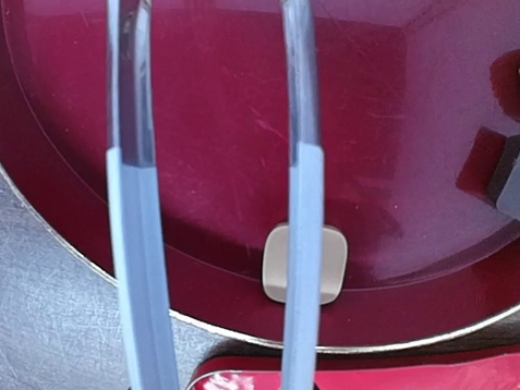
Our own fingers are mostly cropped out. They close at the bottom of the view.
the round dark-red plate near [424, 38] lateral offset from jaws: Right: 67mm.
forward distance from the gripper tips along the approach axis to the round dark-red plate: 51mm.
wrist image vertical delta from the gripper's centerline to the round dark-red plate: Up: 90mm.
